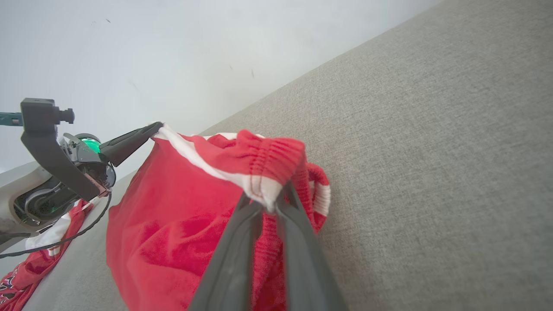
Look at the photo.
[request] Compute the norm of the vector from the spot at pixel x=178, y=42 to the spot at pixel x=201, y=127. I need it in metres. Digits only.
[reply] 0.210
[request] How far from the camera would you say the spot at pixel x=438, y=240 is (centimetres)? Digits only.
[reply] 9.6
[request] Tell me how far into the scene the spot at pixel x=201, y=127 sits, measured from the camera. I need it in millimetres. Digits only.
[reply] 588
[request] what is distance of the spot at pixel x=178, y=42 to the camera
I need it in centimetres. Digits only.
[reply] 44.1
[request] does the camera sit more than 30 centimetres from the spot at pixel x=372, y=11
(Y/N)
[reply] Y
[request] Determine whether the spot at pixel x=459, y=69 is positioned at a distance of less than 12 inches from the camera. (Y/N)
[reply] Y
